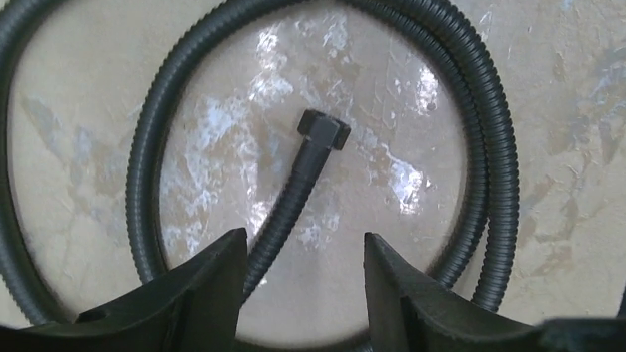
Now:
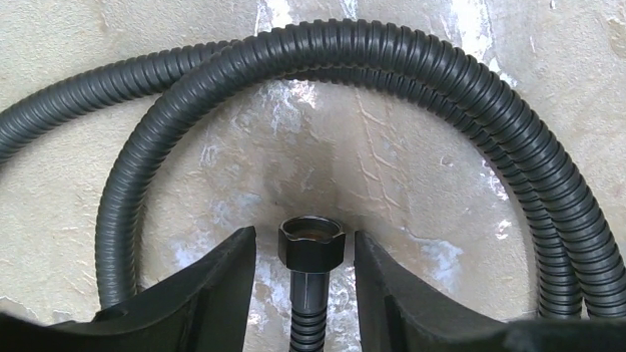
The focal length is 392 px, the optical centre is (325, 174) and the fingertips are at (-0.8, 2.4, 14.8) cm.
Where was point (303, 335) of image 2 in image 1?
[293, 196]
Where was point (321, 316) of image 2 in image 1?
[309, 186]
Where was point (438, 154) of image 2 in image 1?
[428, 101]
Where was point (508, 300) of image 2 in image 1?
[435, 222]
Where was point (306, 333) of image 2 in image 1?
[296, 195]
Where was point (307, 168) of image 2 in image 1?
[336, 79]
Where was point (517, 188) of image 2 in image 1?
[471, 141]
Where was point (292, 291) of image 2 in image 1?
[299, 156]
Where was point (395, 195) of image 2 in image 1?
[389, 119]
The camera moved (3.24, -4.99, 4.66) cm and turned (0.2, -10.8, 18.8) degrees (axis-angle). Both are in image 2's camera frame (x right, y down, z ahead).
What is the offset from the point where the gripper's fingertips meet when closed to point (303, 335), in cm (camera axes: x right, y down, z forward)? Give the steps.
Match in image 1: (293, 196)
Lens distortion: small
Corrected for the turn = (293, 196) rotated by (-0.2, 10.8, -18.8) degrees = (375, 195)
Disparity in y = 195 - 335 = -140 px
Pixels from centre = 195 - 174 = 21 px
Depth = (focal length * move down - pixels from centre * move ahead) / disparity = (392 * (-4.99) - 21 * 4.66) / (-140) = (-1956.08 - 97.86) / (-140) = -2053.94 / (-140) = 14.7 cm
Right of the camera = (x - centre x) * depth / focal length = (303 - 325) * 14.7 / 392 = -0.8 cm
Down from the camera = (y - centre y) * depth / focal length = (335 - 174) * 14.7 / 392 = 6.0 cm
Offset = (right, down, depth) - fingertips = (-0.8, 6.0, 14.7) - (-0.8, 2.4, 14.8) = (0.0, 3.6, -0.1) cm
Is that point where the fingertips would close? no
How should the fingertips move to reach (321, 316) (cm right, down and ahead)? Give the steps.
Match in image 1: (309, 186)
Lens distortion: small
Corrected for the turn = (309, 186) rotated by (-0.2, 10.8, -18.8) degrees = (387, 180)
Disparity in y = 180 - 316 = -136 px
Pixels from centre = 180 - 174 = 6 px
Depth = (focal length * move down - pixels from centre * move ahead) / disparity = (392 * (-4.99) - 6 * 4.66) / (-136) = (-1956.08 - 27.96) / (-136) = -1984.04 / (-136) = 14.6 cm
Right of the camera = (x - centre x) * depth / focal length = (321 - 325) * 14.6 / 392 = -0.1 cm
Down from the camera = (y - centre y) * depth / focal length = (316 - 174) * 14.6 / 392 = 5.3 cm
Offset = (right, down, depth) - fingertips = (-0.1, 5.3, 14.6) - (-0.8, 2.4, 14.8) = (0.7, 2.9, -0.2) cm
Is that point where the fingertips would close? maybe
